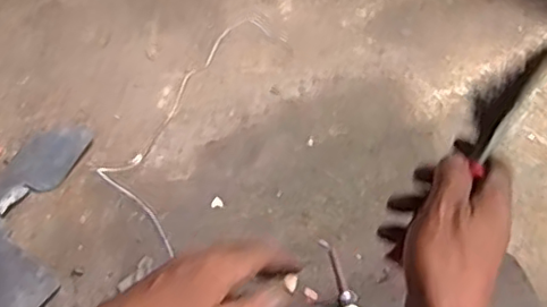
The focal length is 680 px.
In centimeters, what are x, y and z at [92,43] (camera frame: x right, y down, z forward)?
(-29.2, -17.9, 110.6)

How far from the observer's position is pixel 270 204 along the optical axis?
961 millimetres

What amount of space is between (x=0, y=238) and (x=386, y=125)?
55.7 centimetres

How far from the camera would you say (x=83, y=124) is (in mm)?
1031

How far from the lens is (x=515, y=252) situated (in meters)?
0.91

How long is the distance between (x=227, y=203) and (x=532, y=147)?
447mm

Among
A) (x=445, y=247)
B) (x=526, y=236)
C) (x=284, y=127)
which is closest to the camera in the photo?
(x=445, y=247)

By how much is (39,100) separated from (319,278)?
1.664 ft

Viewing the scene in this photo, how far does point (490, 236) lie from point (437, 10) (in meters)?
0.78

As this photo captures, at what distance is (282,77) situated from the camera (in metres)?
1.06

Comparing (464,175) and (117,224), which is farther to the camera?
(117,224)

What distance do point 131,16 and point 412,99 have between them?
19.08 inches

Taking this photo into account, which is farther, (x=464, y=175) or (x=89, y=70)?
(x=89, y=70)

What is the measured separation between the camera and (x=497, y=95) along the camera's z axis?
0.47 metres

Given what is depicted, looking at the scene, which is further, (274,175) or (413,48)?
(413,48)

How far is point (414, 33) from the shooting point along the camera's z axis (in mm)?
1098

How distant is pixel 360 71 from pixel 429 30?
14.6 cm

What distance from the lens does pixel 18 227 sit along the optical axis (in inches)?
37.36

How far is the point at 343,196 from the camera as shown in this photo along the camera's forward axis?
0.96 meters

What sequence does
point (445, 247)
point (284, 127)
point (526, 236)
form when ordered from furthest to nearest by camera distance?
1. point (284, 127)
2. point (526, 236)
3. point (445, 247)

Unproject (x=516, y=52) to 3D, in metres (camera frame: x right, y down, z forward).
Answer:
(0.385, -0.159, 1.054)

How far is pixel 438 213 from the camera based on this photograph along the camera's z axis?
1.369 ft

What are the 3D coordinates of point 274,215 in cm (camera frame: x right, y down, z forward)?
(0.2, 8.5, 95.2)
